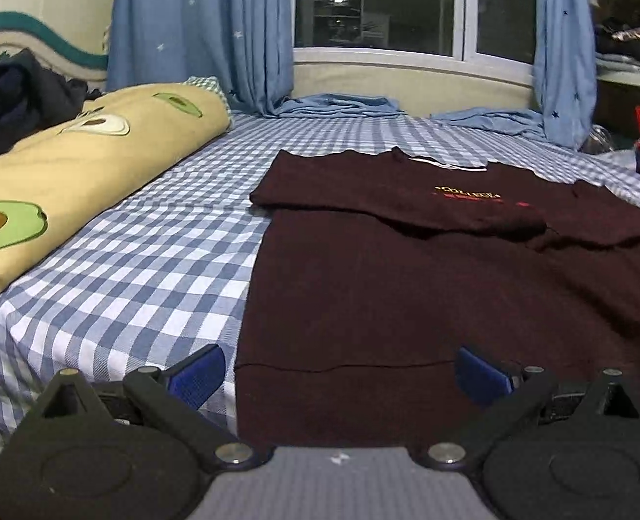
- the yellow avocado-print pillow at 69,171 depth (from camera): 15.6 inches
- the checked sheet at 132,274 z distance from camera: 11.9 inches
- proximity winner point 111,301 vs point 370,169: Point 111,301
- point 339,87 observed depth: 57.6 inches
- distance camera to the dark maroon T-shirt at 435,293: 9.9 inches
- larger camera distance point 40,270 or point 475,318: Point 40,270
